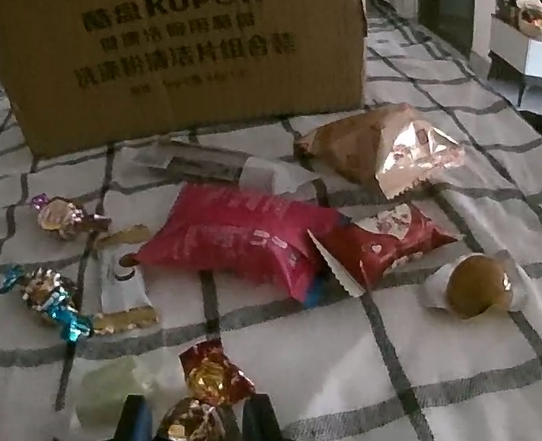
Where in the image can you see a blue-wrapped candy? If it isn't there, say 'missing'. -> (48,294)
Would you say point (249,184) is behind the red-gold foil candy at (182,439), depth-wise, from the camera's view? Write 1 for yes and 0 for no. If it isn't there, say 'missing'. -> 1
please estimate depth for point (310,216) -> 18.5cm
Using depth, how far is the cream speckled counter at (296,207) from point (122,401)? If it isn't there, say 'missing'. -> missing
Of point (312,115) and point (339,396), which has the smaller depth? -> point (339,396)
Point to a red packet. If it isn't there, say 'missing'. -> (388,242)
